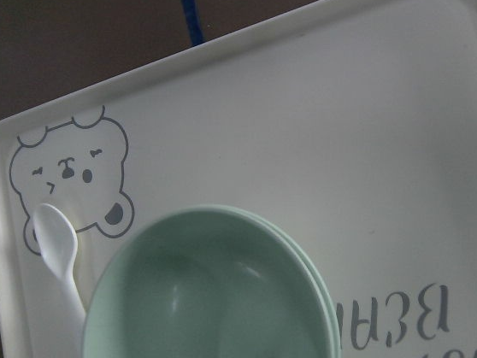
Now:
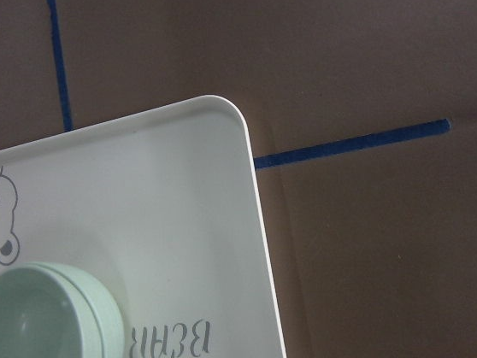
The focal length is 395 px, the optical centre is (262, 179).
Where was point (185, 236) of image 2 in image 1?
[394, 166]
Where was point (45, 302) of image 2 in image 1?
[199, 273]
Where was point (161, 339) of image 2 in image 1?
[367, 318]
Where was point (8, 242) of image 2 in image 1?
[116, 205]
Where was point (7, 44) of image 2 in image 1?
out of view
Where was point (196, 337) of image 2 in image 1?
[425, 311]
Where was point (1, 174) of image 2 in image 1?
[102, 117]
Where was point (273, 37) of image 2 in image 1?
out of view
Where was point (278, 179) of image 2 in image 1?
out of view
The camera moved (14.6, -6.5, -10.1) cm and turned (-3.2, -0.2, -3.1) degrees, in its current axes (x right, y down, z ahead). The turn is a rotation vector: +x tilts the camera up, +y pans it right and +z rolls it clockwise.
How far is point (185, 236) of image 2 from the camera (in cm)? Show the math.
In image 1: (394, 166)
Lens distortion: small
With the camera's turn undone = (394, 166) rotated by (3.2, 0.2, 3.1) degrees = (397, 151)
Parallax in x = 397 - 185 = 212 px
Pixels from centre = 397 - 262 = 135 px
Depth = (focal length * move right - pixels from centre * move ahead) / parallax = (395 * 14.6 - 135 * (-10.1)) / 212 = (5767 - (-1363.5)) / 212 = 7130.5 / 212 = 33.6 cm
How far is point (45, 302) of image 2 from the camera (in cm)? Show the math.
In image 1: (199, 273)
Lens distortion: small
With the camera's turn undone = (199, 273) rotated by (3.2, 0.2, 3.1) degrees = (197, 246)
Parallax in x = 197 - 45 = 152 px
Pixels from centre = 197 - 262 = -65 px
Depth = (focal length * move right - pixels from centre * move ahead) / parallax = (395 * 14.6 - (-65) * (-10.1)) / 152 = (5767 - 656.5) / 152 = 5110.5 / 152 = 33.6 cm
